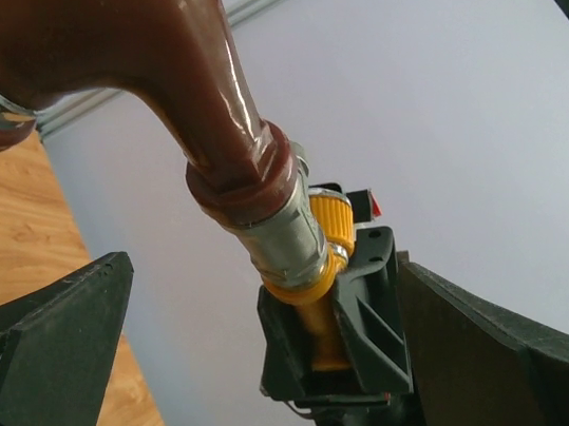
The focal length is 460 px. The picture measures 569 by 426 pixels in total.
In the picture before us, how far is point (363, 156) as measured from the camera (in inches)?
31.96

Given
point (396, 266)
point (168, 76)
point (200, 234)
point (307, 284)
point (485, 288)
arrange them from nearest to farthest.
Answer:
point (168, 76)
point (307, 284)
point (396, 266)
point (485, 288)
point (200, 234)

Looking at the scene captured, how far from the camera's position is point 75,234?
75.1 centimetres

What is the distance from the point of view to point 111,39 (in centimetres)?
7.1

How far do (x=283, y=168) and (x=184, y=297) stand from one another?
0.746m

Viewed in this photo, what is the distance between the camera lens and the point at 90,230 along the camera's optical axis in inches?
33.46

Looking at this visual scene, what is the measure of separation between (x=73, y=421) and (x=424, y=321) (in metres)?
0.091

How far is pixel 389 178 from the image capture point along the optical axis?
79.9 cm

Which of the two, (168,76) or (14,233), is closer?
(168,76)

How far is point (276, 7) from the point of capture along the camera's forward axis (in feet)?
2.854

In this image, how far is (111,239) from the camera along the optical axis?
0.843 metres

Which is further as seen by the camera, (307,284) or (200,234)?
(200,234)

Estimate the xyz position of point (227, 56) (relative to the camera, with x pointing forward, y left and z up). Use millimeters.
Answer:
(84, 11, 29)

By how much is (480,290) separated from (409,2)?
1.718 feet

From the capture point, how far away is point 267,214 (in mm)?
112

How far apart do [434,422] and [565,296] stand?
2.443 feet

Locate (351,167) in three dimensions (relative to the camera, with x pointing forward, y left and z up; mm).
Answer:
(812, -117, 81)

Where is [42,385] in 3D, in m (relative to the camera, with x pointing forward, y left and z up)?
(0.089, 0.049, -0.035)

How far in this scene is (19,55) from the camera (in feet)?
0.222

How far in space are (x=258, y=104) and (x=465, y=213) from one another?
16.31 inches

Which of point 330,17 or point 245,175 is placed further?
point 330,17

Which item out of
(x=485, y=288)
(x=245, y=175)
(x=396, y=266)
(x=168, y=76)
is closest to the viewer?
(x=168, y=76)

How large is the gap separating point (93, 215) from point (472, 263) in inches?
26.99
